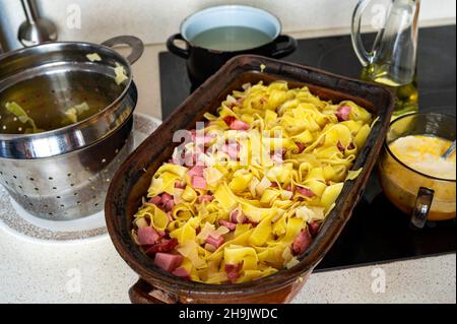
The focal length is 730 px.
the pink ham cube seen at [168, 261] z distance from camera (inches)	29.9
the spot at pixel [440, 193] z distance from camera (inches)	33.9
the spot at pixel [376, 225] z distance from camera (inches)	36.5
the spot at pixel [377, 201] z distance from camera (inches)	37.6
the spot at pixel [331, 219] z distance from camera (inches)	30.1
